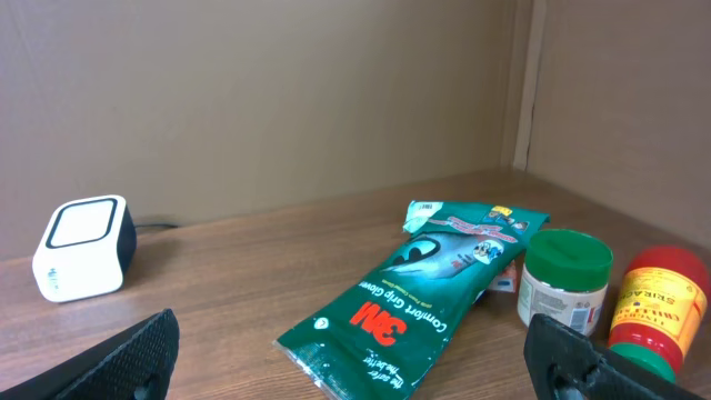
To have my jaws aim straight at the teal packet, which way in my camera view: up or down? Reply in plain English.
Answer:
Down in the wrist-cam view.
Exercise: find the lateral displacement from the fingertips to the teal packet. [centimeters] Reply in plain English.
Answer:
It comes to 1.2 cm right.
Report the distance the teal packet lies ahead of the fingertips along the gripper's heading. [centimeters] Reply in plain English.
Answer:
About 16.6 cm along the axis.
